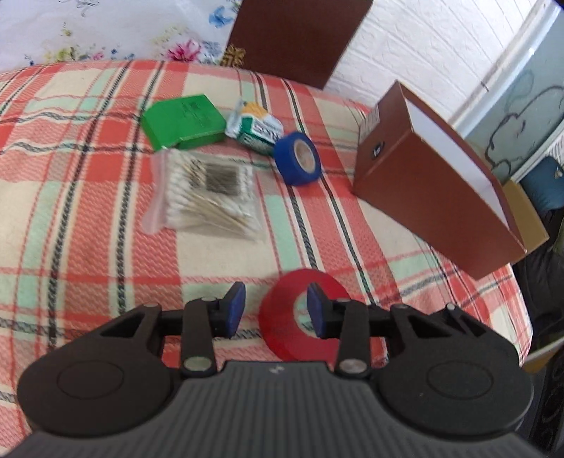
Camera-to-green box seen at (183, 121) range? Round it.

21 cm

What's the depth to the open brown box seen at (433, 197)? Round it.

24 cm

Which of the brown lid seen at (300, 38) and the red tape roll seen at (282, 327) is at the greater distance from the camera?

the brown lid

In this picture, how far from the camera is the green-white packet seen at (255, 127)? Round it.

23 cm

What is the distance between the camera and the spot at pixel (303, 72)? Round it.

39 cm

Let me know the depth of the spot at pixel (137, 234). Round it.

16 cm

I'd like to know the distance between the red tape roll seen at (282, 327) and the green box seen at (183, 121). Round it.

19 cm

